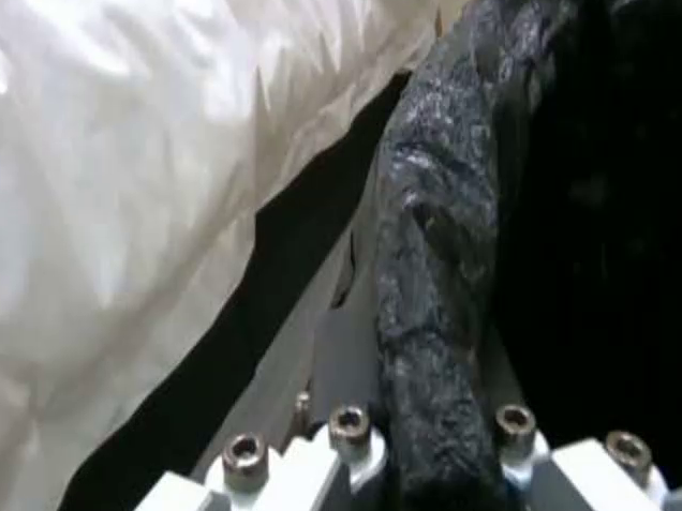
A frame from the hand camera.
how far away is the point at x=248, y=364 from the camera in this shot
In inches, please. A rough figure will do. 20
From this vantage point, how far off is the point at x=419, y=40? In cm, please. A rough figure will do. 92
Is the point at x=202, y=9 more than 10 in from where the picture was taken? Yes
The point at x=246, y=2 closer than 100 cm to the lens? Yes
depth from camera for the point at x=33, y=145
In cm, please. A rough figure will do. 26
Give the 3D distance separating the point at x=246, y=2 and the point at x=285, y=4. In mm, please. 85
